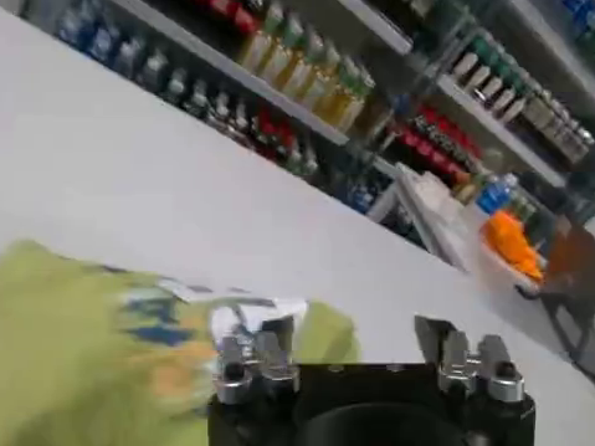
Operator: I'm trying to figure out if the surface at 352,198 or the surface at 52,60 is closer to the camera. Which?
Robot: surface at 52,60
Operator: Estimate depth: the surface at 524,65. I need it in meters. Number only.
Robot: 1.62
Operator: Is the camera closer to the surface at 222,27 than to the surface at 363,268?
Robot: No
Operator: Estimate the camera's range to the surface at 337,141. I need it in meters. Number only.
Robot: 1.42
